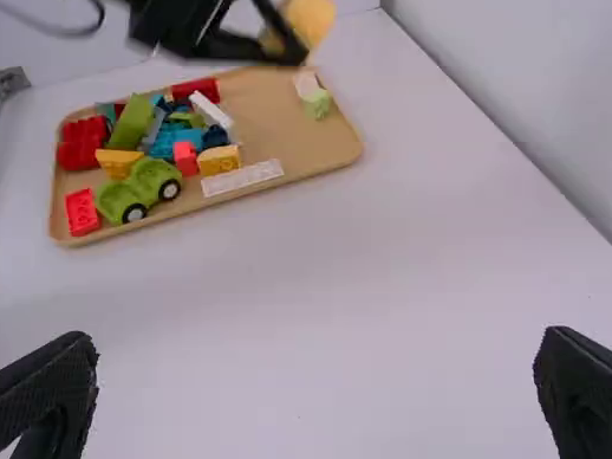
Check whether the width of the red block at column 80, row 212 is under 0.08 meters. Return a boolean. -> True
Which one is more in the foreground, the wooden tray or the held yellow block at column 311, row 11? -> The held yellow block.
